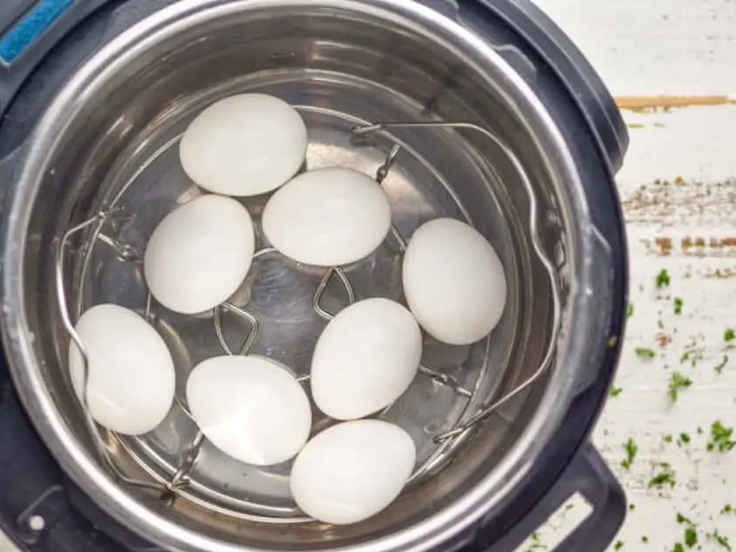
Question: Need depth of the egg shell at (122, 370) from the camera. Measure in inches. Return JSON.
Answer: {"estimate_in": 24.5}

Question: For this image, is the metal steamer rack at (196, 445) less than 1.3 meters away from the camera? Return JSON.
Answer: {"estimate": true}

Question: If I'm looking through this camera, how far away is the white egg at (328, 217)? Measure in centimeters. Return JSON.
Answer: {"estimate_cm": 64.2}

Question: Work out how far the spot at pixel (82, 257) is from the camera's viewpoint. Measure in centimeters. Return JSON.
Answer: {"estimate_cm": 66.1}

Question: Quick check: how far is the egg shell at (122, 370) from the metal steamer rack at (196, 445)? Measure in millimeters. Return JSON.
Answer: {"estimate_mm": 60}

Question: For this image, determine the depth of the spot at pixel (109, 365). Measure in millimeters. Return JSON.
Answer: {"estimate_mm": 621}

